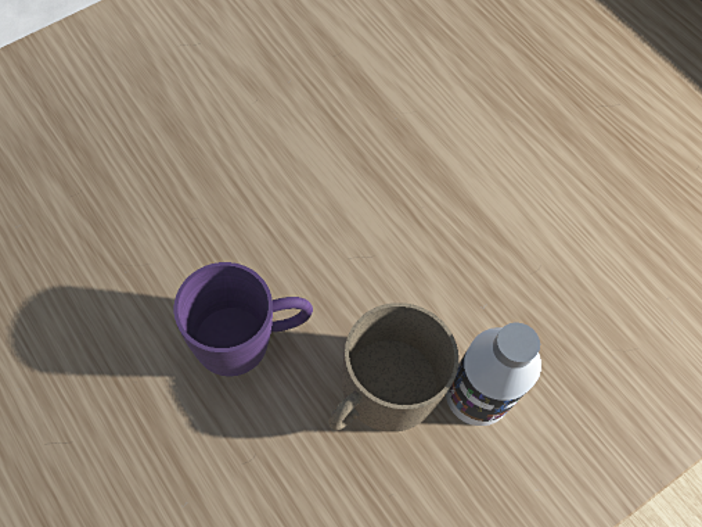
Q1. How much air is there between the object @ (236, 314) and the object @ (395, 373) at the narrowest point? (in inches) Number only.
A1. 1.6

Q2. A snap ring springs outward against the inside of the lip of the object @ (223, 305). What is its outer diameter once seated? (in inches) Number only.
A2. 2.8

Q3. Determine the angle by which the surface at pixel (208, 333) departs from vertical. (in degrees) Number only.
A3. 90

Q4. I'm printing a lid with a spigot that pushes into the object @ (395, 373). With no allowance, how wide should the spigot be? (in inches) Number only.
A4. 3.2

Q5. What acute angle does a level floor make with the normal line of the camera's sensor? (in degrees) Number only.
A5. 62

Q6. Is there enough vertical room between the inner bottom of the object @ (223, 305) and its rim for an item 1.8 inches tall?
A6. yes

